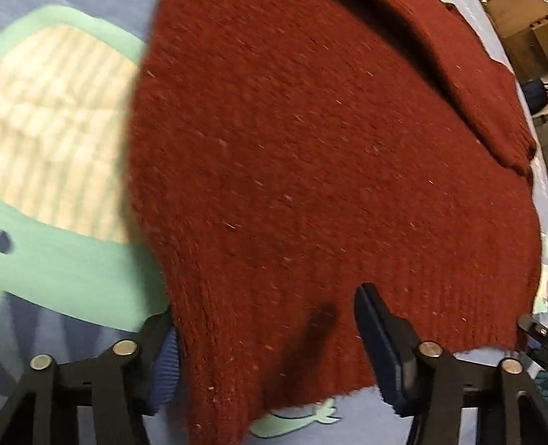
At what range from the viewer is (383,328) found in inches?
3.44

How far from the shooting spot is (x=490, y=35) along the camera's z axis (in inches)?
28.21

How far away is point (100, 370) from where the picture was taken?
64 millimetres

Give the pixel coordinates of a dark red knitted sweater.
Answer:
(323, 151)

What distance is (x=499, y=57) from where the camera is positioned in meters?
0.687
